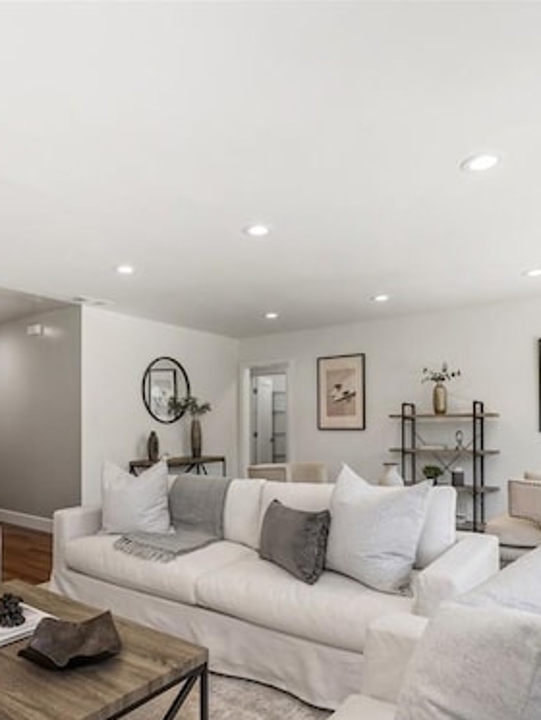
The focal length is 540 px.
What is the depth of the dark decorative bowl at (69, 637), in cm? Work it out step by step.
Endpoints: (18, 651), (121, 643)
Physical span: about 32.9 cm
Apparent span = sqrt((121 - 18)^2 + (651 - 643)^2) = 103 px
Depth = focal length * physical span / apparent span = 540 * 32.9 / 103 = 172.5 cm
